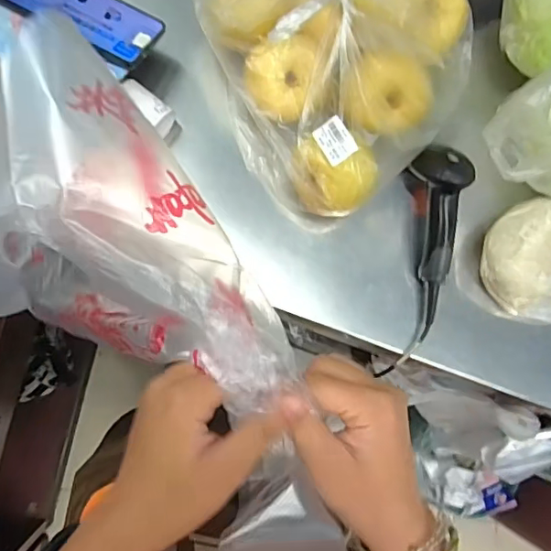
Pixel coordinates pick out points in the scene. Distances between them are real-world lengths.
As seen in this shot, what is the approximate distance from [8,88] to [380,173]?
35.7 cm

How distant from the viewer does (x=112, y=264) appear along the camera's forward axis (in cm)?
28.1

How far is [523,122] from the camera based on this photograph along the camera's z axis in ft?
1.523

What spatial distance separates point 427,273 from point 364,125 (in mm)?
180

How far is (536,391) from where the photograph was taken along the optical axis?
615 millimetres

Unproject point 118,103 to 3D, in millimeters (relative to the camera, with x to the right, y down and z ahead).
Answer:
(-98, -108, 319)

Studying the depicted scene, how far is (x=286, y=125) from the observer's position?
1.763 ft

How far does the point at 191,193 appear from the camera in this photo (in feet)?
1.000

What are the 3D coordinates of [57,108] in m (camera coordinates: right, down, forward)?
(-0.129, -0.099, 0.300)

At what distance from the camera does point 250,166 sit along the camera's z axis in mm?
589

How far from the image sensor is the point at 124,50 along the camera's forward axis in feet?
1.712

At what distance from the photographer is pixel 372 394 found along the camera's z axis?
11.43 inches

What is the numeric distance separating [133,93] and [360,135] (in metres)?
0.242

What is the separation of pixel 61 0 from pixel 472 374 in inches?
23.83

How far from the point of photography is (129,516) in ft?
0.925

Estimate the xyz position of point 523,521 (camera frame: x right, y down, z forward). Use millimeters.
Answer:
(487, 483, 1094)
